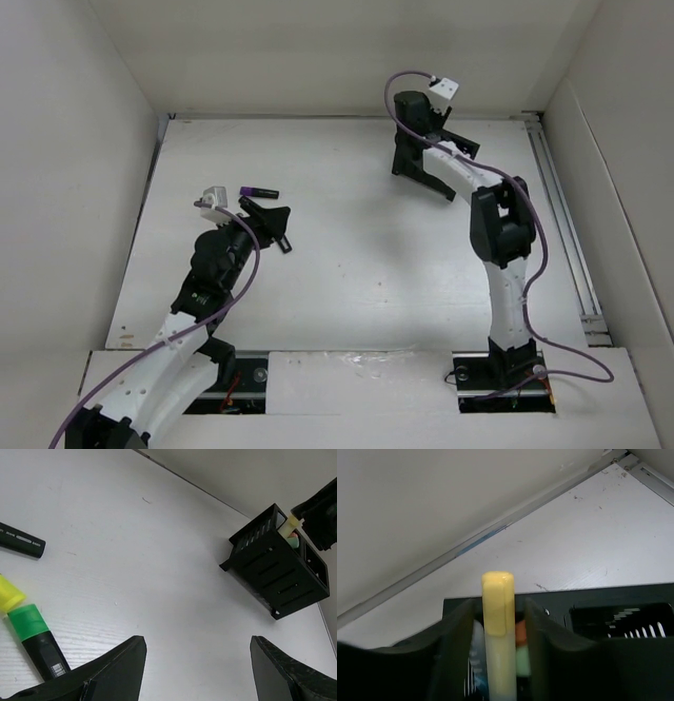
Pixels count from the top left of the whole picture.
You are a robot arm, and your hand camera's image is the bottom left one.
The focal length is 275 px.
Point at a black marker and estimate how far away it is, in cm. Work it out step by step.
Location: (14, 537)
Endpoints: (7, 549), (14, 528)
Apparent size = sqrt((14 - 7)**2 + (549 - 528)**2) = 22 px
Real size ~ 2.4 cm
Distance = focal length * real size / apparent size = 275 * 2.4 / 22 = 30.0 cm
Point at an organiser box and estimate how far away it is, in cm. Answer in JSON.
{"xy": [276, 569], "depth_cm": 53.3}
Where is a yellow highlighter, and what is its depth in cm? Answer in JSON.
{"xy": [0, 592], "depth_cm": 25.7}
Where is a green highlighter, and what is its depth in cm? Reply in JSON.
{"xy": [36, 639], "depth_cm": 26.2}
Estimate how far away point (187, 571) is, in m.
0.48
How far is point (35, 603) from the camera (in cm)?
28.8
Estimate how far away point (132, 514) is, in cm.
44.3
